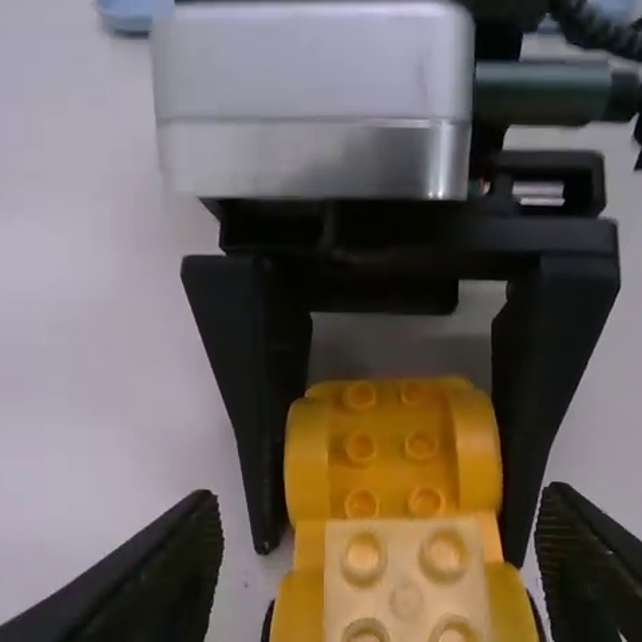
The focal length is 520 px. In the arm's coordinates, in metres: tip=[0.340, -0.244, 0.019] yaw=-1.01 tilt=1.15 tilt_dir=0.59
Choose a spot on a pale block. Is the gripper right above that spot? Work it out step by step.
Pale block: at (405, 594)
Spot straight below the gripper: (384, 539)
Gap right in the picture ≈ 0.004 m
Gap up in the picture ≈ -0.009 m
Picture right, in the arm's axes = (cos(yaw), sin(yaw)) = (cos(-1.01), sin(-1.01)) = (0.532, -0.847)
Picture up, in the arm's axes = (-sin(yaw), cos(yaw)) = (0.847, 0.532)
Move = gap right × picture right + gap up × picture up = 0.004 × (0.532, -0.847) + (-0.009) × (0.847, 0.532) = (-0.005, -0.008) m
Target = tip + move = (0.340, -0.244) + (-0.005, -0.008) = (0.335, -0.252) m
Length of the move = √((-0.005)² + (-0.008)²) = 0.009 m
Lined up (within 0.02 m)? 0.009 < 0.02, so yes
